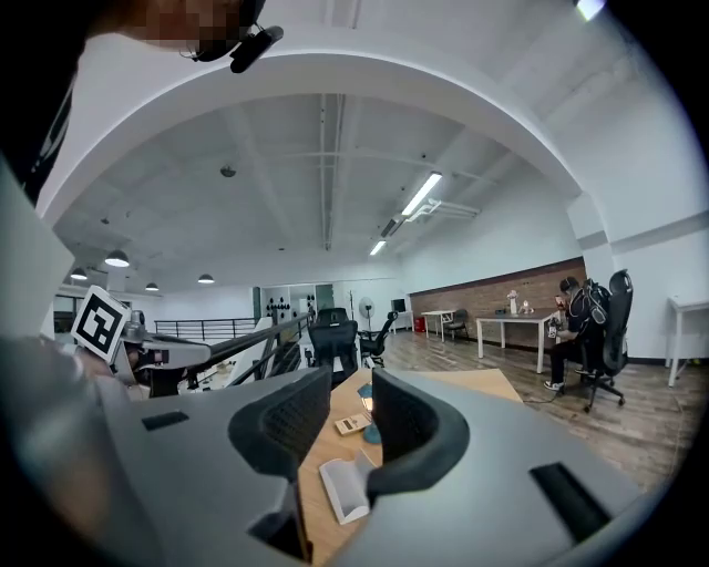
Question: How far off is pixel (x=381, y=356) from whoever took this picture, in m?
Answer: 3.332 m

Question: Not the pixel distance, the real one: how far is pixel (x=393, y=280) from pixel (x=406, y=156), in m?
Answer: 4.114 m

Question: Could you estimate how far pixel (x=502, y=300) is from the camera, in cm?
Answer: 256.2 cm

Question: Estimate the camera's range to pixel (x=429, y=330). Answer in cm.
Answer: 470.8 cm

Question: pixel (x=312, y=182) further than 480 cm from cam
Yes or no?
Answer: no

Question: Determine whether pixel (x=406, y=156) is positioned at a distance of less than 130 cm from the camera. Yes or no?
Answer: no

